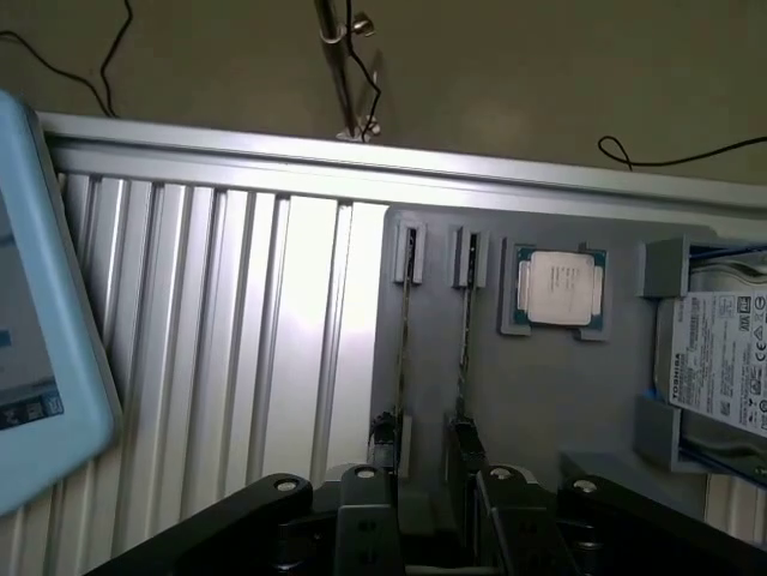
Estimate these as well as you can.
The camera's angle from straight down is 2°.
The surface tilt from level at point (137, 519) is 0°.
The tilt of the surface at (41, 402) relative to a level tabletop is 4°.
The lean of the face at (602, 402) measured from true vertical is 89°.
